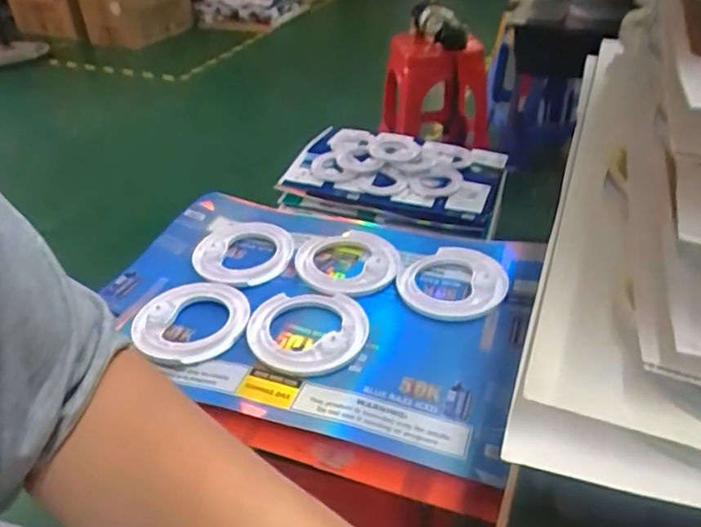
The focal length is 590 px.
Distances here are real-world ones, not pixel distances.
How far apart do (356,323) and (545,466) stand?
0.450 m

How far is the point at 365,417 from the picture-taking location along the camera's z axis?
1.909ft

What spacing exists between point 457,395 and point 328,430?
13.8cm

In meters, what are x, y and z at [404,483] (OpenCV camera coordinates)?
(0.049, 0.197, 0.532)

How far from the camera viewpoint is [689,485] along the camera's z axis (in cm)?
22.0

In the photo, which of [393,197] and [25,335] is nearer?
[25,335]

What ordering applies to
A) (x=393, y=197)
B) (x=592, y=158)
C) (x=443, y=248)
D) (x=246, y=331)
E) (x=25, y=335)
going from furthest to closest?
(x=393, y=197) > (x=443, y=248) > (x=246, y=331) > (x=592, y=158) > (x=25, y=335)

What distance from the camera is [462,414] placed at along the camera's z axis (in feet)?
1.938

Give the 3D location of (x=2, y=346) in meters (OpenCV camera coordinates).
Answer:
(-0.156, 0.037, 0.264)

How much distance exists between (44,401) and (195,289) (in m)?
0.448

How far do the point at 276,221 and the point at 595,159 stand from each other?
1.774 feet

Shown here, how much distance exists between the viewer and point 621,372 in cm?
23.8

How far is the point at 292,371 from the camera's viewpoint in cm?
63.0

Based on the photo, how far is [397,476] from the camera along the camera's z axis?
1.758 feet

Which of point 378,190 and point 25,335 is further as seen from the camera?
point 378,190

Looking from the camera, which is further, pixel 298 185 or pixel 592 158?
pixel 298 185

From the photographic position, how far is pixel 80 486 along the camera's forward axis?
304 millimetres

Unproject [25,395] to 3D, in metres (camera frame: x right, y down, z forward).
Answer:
(-0.154, 0.063, 0.281)

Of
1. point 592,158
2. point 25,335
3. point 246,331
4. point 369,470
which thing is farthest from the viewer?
point 246,331

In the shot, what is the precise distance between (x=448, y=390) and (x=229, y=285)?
310mm

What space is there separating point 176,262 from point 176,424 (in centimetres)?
53.3

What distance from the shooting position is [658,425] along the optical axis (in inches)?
8.78

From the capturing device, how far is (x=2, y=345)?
26.4 cm
